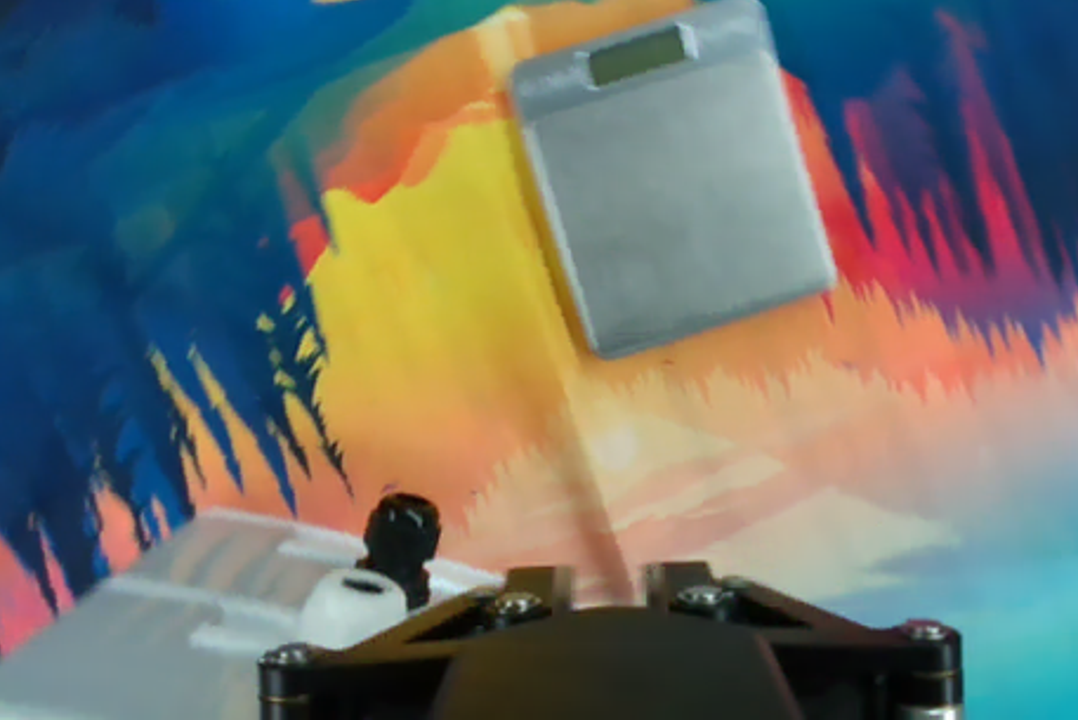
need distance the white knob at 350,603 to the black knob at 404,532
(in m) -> 0.090 m
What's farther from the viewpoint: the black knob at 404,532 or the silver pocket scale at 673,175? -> the silver pocket scale
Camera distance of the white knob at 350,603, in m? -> 0.283 m
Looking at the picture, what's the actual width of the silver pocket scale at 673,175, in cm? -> 11.0 cm
